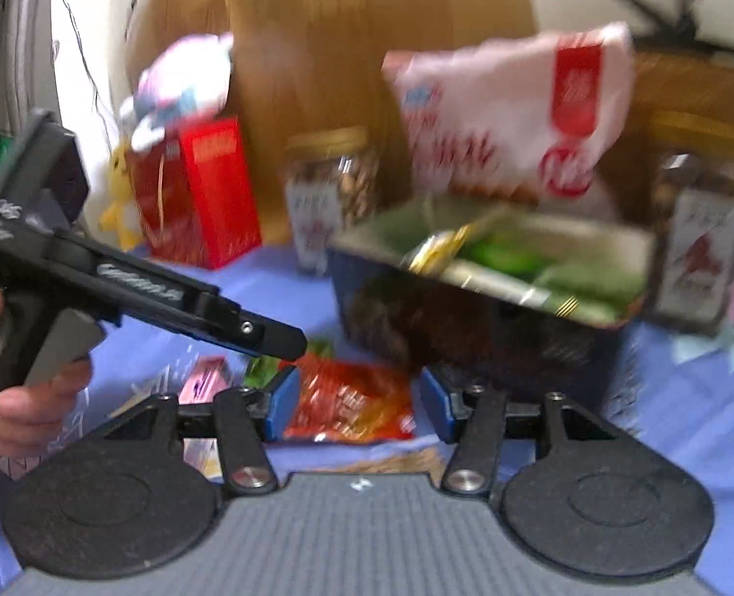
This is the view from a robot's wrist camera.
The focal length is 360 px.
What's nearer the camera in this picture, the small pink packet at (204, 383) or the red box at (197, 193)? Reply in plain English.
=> Closer: the small pink packet
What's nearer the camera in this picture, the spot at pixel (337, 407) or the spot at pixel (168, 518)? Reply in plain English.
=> Closer: the spot at pixel (168, 518)
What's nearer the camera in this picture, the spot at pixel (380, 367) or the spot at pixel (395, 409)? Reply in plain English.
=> Closer: the spot at pixel (395, 409)
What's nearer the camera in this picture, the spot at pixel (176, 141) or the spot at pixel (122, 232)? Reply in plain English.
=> Closer: the spot at pixel (176, 141)
